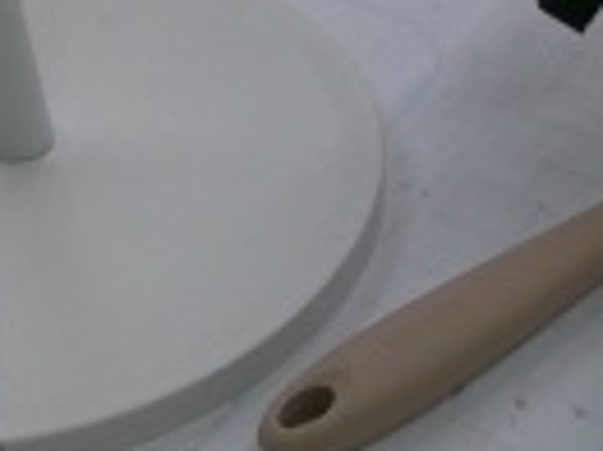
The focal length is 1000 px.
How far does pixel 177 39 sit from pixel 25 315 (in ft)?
0.40

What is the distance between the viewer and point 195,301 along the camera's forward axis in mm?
252

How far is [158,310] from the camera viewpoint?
25.0 centimetres

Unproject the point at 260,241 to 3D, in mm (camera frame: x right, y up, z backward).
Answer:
(-10, -4, -267)

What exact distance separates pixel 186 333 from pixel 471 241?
0.09m

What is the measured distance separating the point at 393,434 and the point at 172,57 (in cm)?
15.5

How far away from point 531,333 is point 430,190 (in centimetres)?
6.1

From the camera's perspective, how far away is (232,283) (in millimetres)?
256

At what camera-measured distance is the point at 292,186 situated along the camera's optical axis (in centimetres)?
28.2

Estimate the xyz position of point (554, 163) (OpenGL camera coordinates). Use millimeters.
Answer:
(78, 19, -303)

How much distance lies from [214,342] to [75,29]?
147 mm

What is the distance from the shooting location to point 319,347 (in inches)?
9.93

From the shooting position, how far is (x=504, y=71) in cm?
33.9

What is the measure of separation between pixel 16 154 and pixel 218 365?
0.10m

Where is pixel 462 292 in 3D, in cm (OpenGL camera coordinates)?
(4.0, -1.7, -24.6)

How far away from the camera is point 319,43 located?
33.3 centimetres

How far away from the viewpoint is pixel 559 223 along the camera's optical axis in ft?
0.93

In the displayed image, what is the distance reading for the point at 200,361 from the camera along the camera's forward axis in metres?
0.24
